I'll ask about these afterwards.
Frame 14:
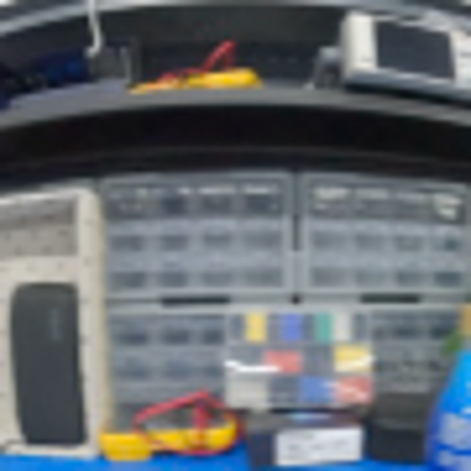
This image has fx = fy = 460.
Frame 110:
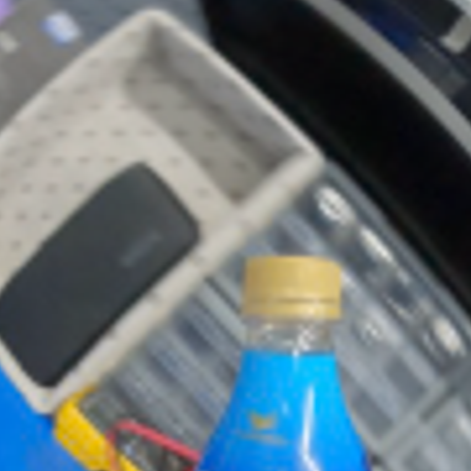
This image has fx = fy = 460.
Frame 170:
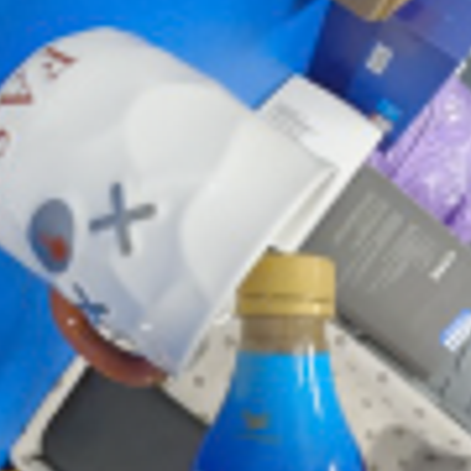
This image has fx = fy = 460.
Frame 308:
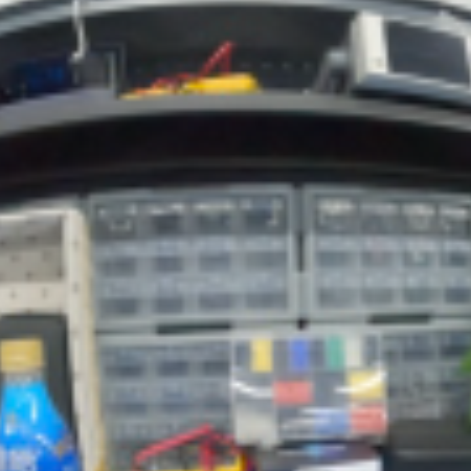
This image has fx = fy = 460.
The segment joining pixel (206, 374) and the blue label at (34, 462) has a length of 37 centimetres.
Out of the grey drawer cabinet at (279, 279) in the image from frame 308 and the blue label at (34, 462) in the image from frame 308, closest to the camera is the blue label.
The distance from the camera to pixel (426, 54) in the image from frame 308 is 45 centimetres.
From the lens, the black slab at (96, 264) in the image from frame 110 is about 40 centimetres away.
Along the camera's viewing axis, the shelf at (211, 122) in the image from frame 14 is 62 centimetres out.
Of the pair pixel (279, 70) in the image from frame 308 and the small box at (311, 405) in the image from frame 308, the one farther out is pixel (279, 70) in the image from frame 308.
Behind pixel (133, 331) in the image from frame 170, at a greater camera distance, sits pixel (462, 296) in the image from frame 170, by 30 centimetres.
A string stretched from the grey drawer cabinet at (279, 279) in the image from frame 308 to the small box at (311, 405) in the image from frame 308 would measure 17 centimetres.
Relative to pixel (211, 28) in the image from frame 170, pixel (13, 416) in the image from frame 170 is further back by 6 centimetres.
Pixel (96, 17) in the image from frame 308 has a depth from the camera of 61 centimetres.
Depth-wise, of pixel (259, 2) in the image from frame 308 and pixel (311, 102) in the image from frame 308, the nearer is pixel (311, 102) in the image from frame 308.
